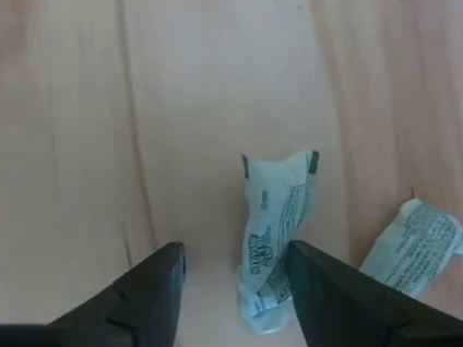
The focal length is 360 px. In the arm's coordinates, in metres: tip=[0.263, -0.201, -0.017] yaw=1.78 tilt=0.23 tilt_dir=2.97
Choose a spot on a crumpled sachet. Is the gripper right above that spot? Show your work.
Crumpled sachet: at (272, 251)
Going straight down, the gripper lands at: (236, 253)
Gap right in the picture ≈ 0.009 m
Gap up in the picture ≈ 0.002 m
Picture right, in the arm's axes = (cos(yaw), sin(yaw)) = (cos(1.78), sin(1.78)) = (-0.208, 0.978)
Picture up, in the arm's axes = (-sin(yaw), cos(yaw)) = (-0.978, -0.208)
Move = gap right × picture right + gap up × picture up = 0.009 × (-0.208, 0.978) + 0.002 × (-0.978, -0.208) = (-0.004, 0.008) m
Target = tip + move = (0.263, -0.201) + (-0.004, 0.008) = (0.259, -0.193) m
Distance to move = √((-0.004)² + 0.008²) = 0.009 m
Lined up (within 0.02 m)? 0.009 < 0.02, so yes
